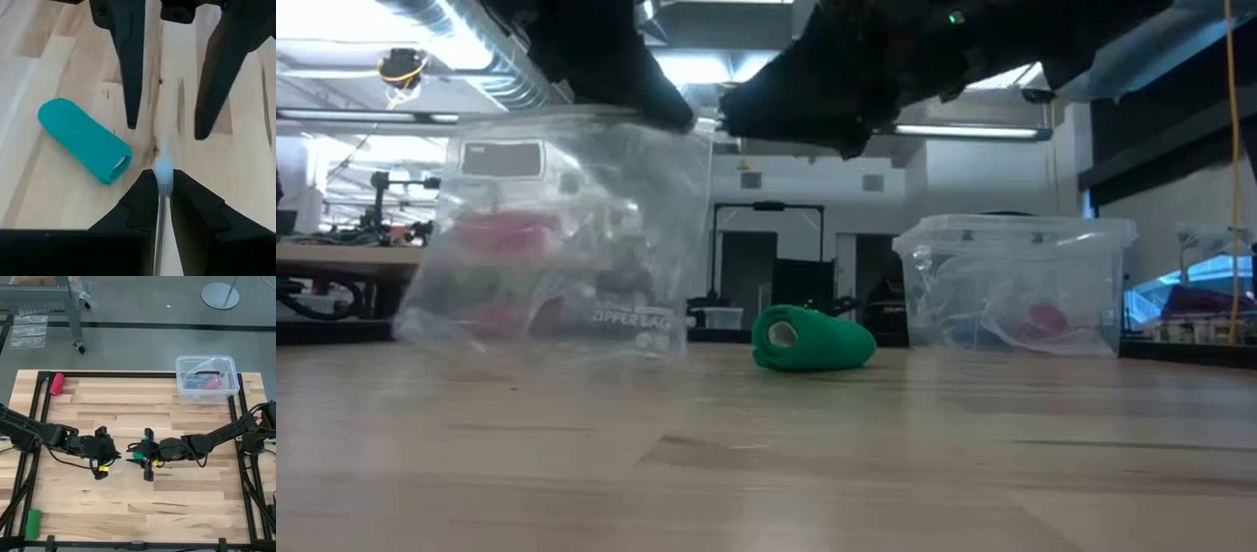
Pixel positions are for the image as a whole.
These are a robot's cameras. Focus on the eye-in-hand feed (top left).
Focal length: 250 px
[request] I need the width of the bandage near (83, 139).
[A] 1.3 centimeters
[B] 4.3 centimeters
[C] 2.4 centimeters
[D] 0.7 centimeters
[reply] B
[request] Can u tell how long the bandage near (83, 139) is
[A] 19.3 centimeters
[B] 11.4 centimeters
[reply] B
